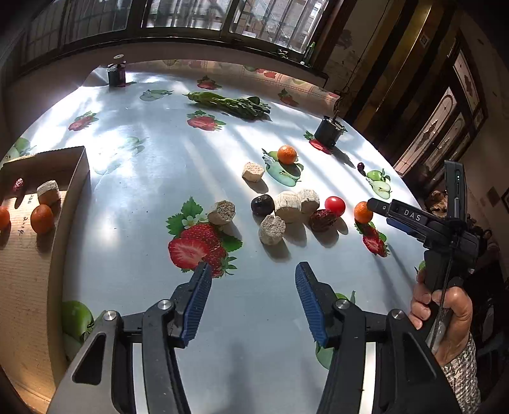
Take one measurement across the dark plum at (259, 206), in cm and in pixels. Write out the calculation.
True span ≈ 2.8 cm
Opposite edges: (251, 210), (274, 201)
Span in pixels = sqrt((274 - 251)^2 + (210 - 201)^2) = 25 px
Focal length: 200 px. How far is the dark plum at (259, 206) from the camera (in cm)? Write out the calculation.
Distance from the camera = focal length * true span / span in pixels = 200 * 2.8 / 25 = 22.4 cm
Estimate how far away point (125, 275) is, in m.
0.143
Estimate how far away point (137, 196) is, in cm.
19.6
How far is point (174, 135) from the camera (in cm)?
28.2
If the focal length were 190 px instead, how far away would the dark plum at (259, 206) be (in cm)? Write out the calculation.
Distance from the camera = focal length * true span / span in pixels = 190 * 2.8 / 25 = 21.3 cm
